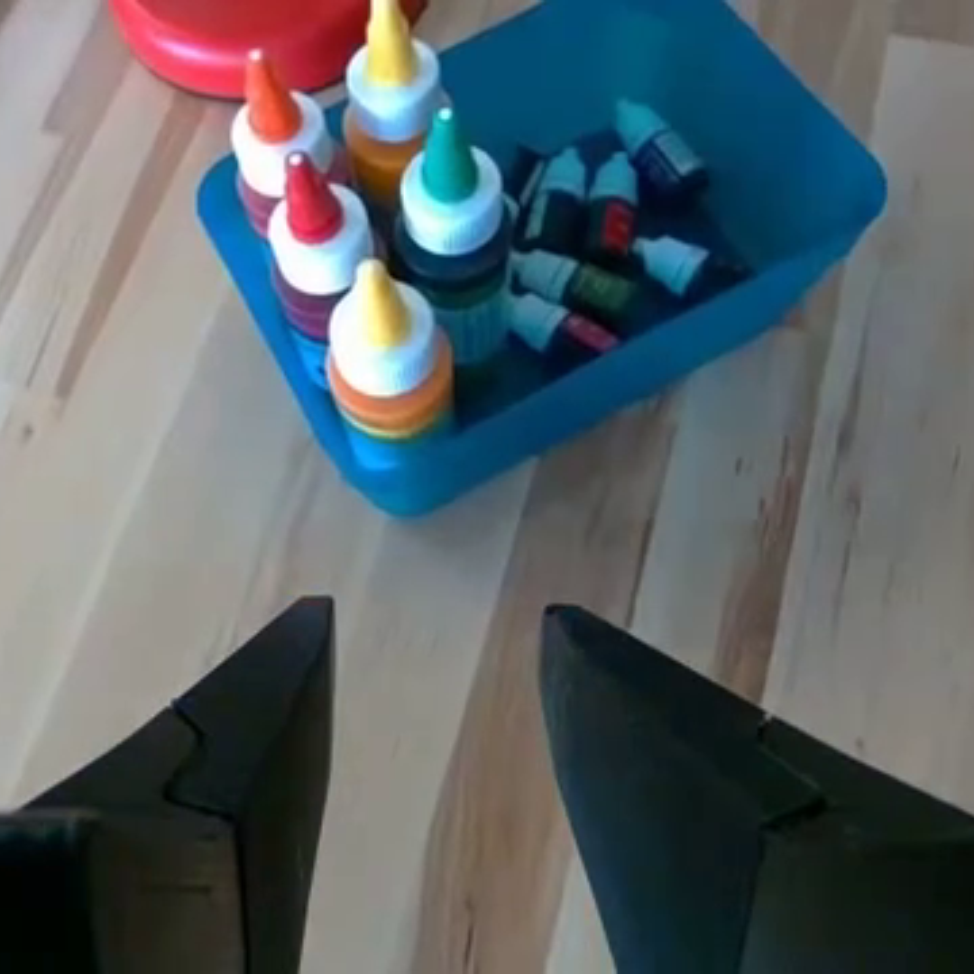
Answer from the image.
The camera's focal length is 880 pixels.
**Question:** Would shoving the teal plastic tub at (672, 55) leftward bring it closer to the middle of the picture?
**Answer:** yes

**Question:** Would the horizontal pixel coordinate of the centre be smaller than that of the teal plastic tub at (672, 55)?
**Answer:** yes

